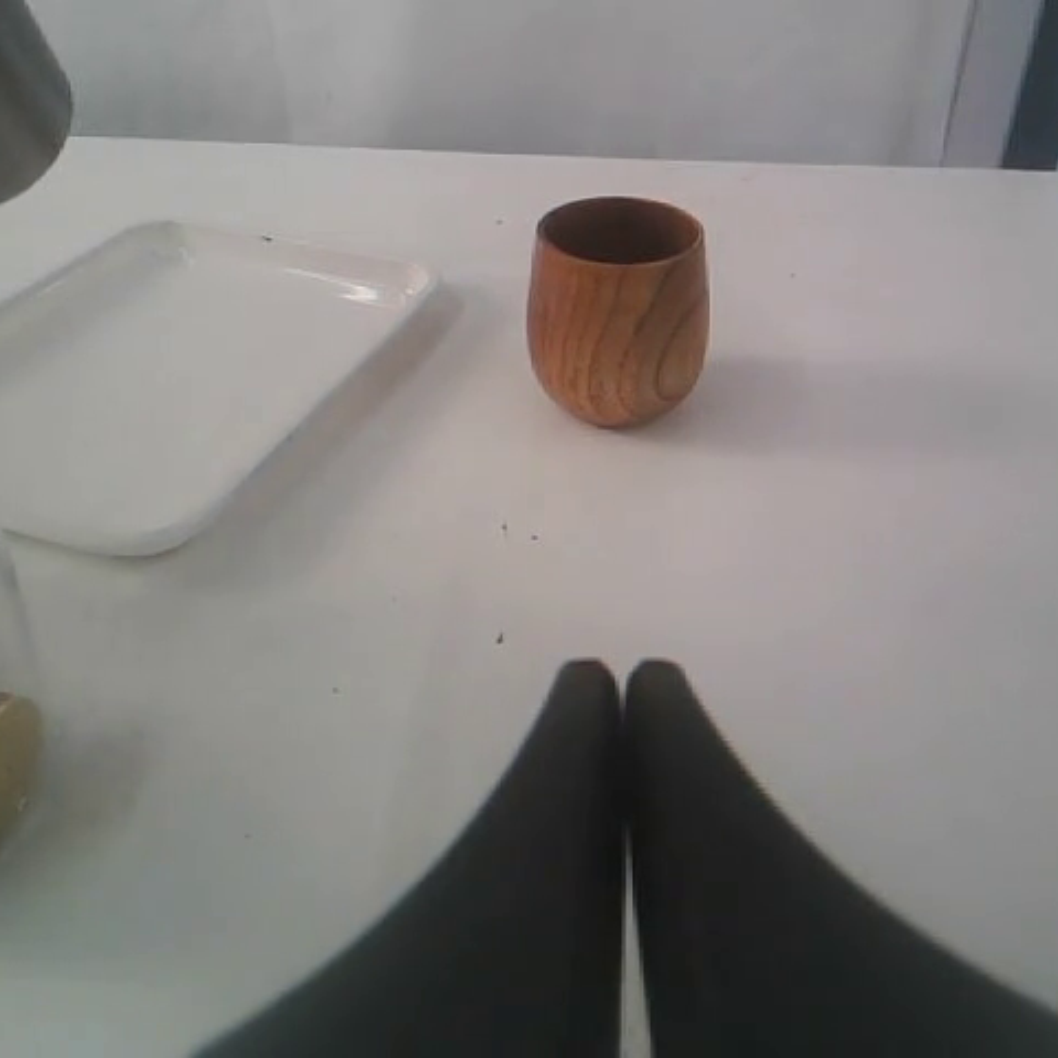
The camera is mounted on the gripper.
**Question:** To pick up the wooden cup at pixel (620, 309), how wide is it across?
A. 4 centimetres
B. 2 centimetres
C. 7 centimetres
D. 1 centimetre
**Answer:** C

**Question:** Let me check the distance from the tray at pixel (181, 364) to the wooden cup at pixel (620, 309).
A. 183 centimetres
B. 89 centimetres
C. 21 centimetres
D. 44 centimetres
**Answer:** C

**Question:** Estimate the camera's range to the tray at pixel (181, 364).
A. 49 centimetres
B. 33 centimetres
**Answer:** A

